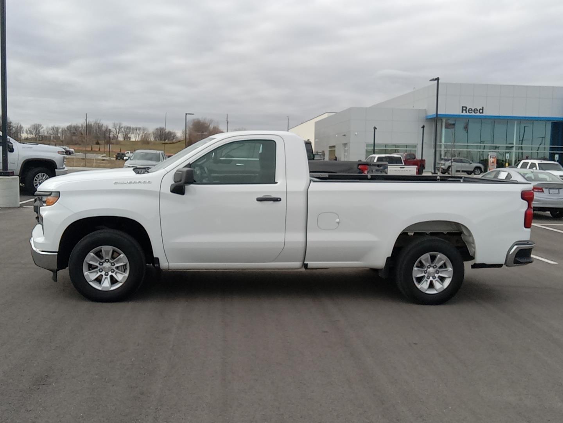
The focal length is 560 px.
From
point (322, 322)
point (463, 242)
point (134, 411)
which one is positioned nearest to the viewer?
point (134, 411)

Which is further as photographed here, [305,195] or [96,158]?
[96,158]

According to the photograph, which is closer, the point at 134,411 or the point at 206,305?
the point at 134,411

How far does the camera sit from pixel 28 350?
494 centimetres

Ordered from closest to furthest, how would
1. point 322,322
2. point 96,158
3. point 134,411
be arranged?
1. point 134,411
2. point 322,322
3. point 96,158

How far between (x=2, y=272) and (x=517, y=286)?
7315 millimetres

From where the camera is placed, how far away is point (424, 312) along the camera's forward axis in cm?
646

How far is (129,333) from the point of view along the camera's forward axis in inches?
214

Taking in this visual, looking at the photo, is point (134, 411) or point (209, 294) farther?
point (209, 294)

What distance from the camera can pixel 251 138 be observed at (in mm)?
6609

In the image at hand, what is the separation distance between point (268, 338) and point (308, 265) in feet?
4.71

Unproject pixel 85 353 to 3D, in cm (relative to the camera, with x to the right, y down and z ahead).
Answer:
(-170, 123, 490)

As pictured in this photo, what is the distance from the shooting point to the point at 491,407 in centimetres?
404

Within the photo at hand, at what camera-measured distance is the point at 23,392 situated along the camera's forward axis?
161 inches

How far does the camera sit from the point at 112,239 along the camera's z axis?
6332 millimetres

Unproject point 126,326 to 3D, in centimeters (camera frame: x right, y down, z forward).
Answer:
(-155, 115, 566)

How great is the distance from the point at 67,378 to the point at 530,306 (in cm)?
531

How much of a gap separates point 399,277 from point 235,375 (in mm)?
2858

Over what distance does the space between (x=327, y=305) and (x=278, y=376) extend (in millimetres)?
2242

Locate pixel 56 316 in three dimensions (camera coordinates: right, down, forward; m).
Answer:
(-2.37, 1.11, 5.95)

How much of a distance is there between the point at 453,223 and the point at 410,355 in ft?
7.77

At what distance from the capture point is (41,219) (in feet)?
21.2

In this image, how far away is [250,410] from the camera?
153 inches
